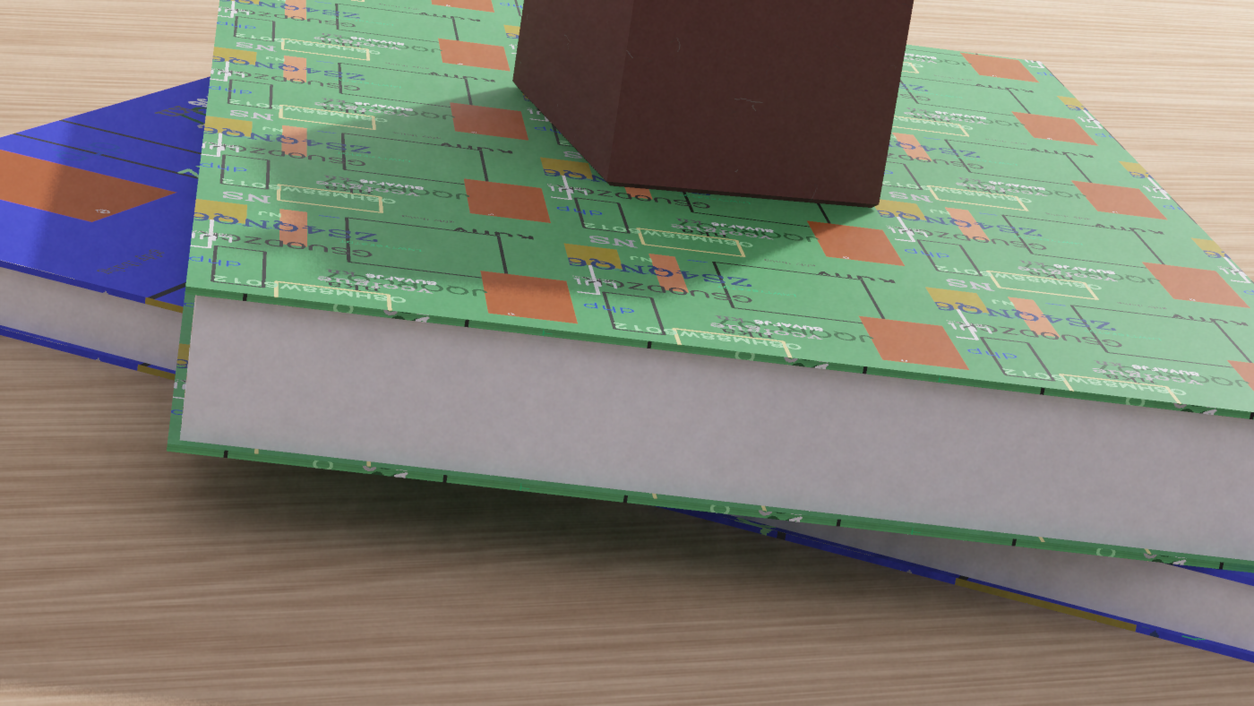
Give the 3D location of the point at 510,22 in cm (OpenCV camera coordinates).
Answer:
(-2.1, -6.0, 63.9)

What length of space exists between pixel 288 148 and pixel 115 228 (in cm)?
4.1

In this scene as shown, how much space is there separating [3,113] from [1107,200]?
21.3cm

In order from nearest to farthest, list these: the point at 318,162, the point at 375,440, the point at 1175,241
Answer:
the point at 375,440
the point at 318,162
the point at 1175,241

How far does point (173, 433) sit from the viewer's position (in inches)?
17.75

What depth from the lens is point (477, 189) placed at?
513 millimetres

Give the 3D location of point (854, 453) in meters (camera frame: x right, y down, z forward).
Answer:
(0.029, 0.013, 0.457)

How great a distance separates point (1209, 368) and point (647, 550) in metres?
0.080

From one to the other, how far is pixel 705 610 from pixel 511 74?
6.51 inches

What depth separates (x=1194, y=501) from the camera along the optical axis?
46.3cm

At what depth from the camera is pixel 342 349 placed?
0.447 meters

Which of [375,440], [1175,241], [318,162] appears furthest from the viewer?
[1175,241]

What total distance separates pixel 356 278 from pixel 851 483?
0.227ft

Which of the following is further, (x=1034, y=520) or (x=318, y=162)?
(x=318, y=162)

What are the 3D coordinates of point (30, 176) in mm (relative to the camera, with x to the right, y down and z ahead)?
(-96, -28, 570)

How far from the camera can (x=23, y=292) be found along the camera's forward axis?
522mm

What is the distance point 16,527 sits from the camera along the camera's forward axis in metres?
0.445

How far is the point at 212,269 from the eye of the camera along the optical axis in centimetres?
45.0

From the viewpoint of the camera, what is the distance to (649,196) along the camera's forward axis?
0.525m

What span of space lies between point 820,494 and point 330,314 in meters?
0.068

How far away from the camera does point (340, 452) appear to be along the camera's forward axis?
45.1 cm
